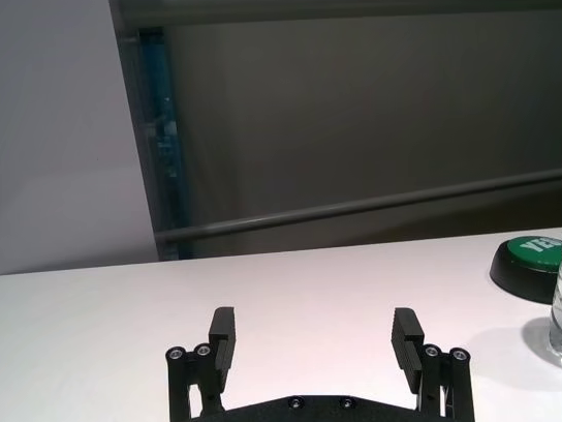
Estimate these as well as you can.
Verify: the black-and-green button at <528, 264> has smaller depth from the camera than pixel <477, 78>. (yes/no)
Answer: yes
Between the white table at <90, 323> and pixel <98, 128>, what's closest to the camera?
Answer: The white table at <90, 323>, by the look of it.
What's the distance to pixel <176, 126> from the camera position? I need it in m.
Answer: The camera is 0.843 meters from pixel <176, 126>.
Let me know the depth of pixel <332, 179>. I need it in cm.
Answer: 93.0 centimeters, roughly.
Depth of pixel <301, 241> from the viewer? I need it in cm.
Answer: About 98.3 centimeters.
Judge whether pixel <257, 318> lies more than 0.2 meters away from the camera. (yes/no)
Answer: yes
